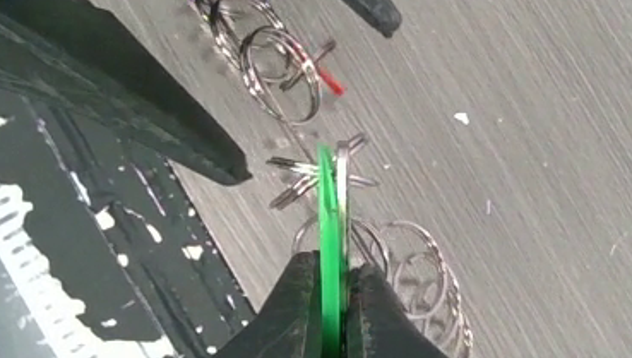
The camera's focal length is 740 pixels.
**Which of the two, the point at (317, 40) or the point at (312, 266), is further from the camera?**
Looks like the point at (317, 40).

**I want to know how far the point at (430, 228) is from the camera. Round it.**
Approximately 0.52 meters.

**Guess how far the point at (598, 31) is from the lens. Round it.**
0.52 meters.

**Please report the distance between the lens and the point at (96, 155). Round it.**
Somewhere near 0.51 meters.

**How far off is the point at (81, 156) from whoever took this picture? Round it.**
The point at (81, 156) sits about 0.51 meters away.

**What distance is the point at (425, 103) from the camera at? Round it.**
The point at (425, 103) sits about 0.52 meters away.

